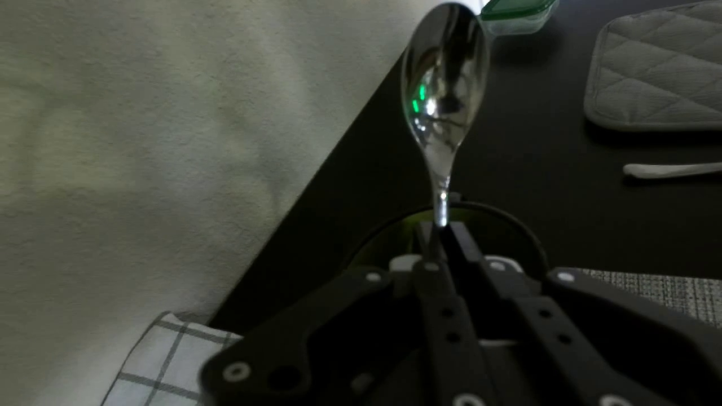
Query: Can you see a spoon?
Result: yes
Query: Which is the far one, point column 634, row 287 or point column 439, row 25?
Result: point column 634, row 287
